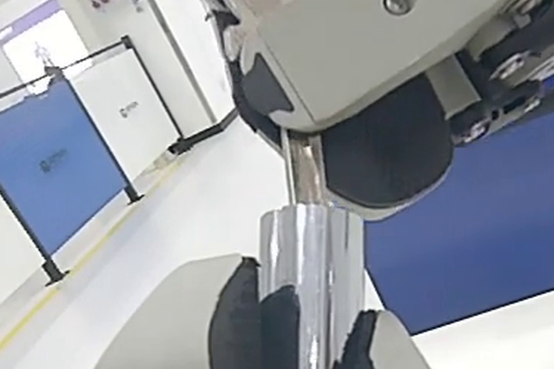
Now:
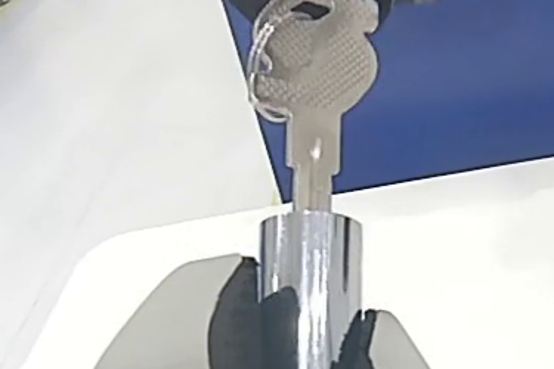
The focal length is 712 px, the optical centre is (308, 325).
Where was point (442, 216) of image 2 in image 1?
out of view
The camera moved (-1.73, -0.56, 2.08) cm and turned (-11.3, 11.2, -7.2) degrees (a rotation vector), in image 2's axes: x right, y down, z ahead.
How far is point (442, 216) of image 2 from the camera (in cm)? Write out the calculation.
In image 1: out of view, so can't triangulate
Depth ≈ 62.2 cm
